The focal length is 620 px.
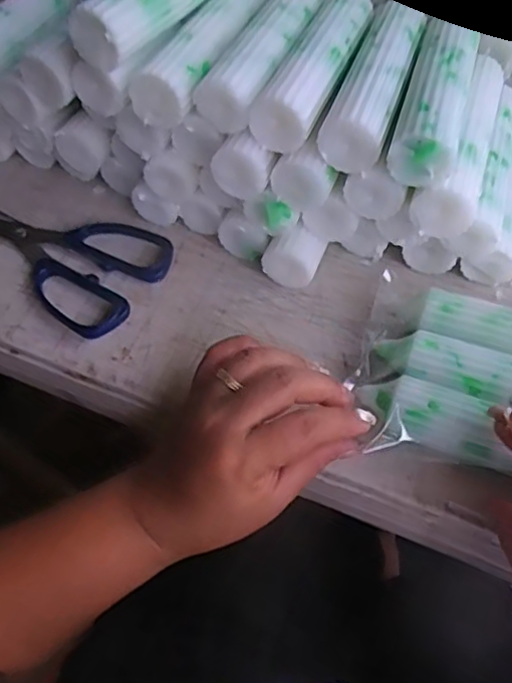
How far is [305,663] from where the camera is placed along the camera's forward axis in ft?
1.409

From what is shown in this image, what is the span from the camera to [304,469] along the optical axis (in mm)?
322

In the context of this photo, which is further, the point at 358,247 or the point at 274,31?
the point at 358,247

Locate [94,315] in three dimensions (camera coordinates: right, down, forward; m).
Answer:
(-0.102, -0.016, 0.393)

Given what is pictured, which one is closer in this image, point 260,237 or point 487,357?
point 487,357

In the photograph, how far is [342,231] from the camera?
0.373m

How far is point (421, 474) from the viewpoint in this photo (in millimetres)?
330

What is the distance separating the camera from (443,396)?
1.053 feet

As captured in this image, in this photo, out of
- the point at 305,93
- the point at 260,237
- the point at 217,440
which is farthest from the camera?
the point at 260,237

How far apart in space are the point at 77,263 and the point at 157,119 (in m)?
0.112

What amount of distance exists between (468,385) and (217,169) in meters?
0.184

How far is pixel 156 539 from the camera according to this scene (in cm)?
30.6

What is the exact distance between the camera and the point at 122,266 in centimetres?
41.3

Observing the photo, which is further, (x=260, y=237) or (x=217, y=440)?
(x=260, y=237)

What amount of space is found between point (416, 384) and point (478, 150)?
0.440 ft

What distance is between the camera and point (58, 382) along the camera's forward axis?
37.9 cm

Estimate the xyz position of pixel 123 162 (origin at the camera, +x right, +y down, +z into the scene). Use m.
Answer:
(-0.090, -0.122, 0.423)

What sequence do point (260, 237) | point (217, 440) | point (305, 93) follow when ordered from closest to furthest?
point (217, 440)
point (305, 93)
point (260, 237)

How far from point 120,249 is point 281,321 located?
0.124m

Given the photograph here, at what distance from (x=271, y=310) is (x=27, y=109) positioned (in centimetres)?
19.5

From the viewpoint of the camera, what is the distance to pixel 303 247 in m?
0.381

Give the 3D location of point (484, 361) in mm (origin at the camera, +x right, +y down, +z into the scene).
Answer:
(122, 11, 334)
